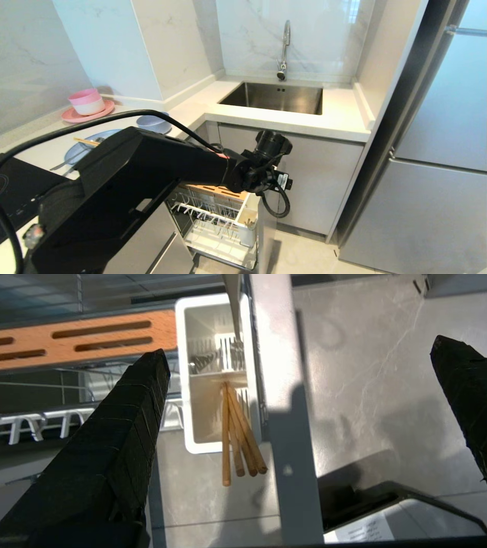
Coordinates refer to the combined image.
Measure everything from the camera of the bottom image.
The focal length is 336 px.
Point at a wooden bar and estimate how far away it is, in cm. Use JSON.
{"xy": [61, 345], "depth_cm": 35.3}
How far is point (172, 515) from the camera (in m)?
0.882
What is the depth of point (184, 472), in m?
0.884
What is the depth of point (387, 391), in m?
0.873
